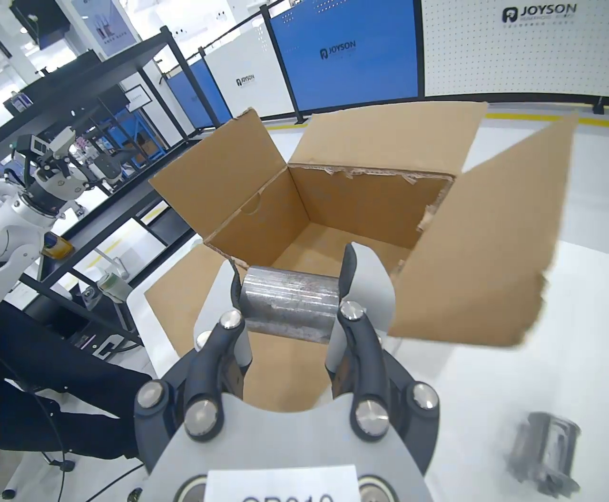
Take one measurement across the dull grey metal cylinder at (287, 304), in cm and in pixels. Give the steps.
True size ≈ 3.3 cm
Opposite edges: (282, 336), (293, 271)
Apparent size = √((293 - 282)² + (336 - 271)²) = 66 px
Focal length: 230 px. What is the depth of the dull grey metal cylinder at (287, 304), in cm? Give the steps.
Depth = focal length × true size / apparent size = 230 × 3.3 / 66 = 11.5 cm
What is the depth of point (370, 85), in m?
2.08
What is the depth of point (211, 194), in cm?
39.9
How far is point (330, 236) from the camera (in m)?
0.50
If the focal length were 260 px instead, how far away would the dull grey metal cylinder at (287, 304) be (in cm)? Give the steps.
Depth = focal length × true size / apparent size = 260 × 3.3 / 66 = 13.0 cm
